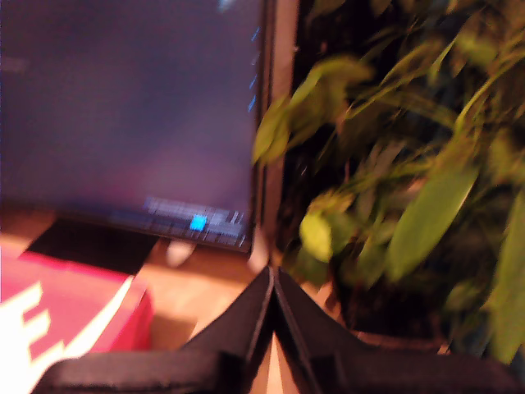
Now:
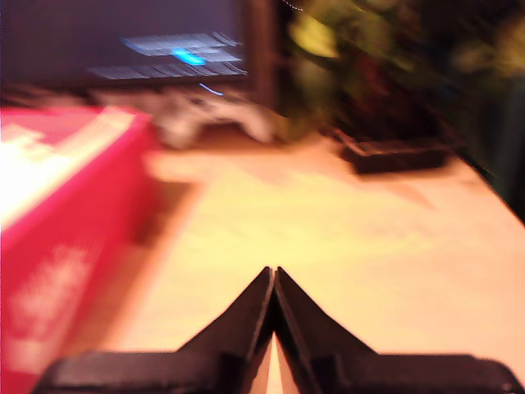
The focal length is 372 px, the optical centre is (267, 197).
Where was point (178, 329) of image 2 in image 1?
out of view
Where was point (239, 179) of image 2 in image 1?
hidden
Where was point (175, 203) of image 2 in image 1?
hidden
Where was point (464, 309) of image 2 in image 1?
out of view
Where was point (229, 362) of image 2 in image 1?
on the gripper
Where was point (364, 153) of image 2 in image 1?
hidden
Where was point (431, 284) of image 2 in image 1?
out of view
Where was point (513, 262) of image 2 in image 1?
out of view
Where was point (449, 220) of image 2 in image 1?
out of view
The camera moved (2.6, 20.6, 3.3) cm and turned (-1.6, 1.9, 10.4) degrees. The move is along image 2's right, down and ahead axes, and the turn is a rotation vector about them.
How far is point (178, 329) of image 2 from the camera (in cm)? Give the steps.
In image 1: out of view, so can't triangulate
Depth by eye ≈ 27.3 cm
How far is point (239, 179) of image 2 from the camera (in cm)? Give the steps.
In image 1: hidden, so can't triangulate
Depth by eye ≈ 44.8 cm
